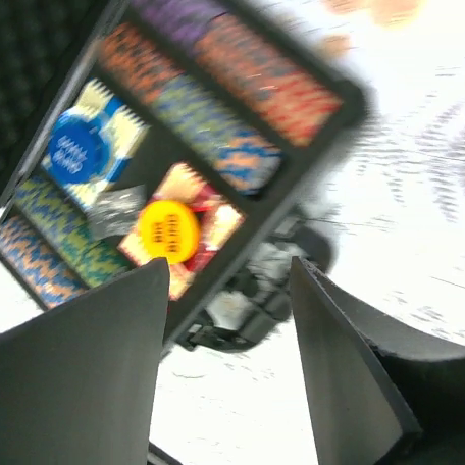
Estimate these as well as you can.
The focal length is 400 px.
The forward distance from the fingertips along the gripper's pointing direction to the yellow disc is 10 centimeters.
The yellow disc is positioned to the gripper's left.
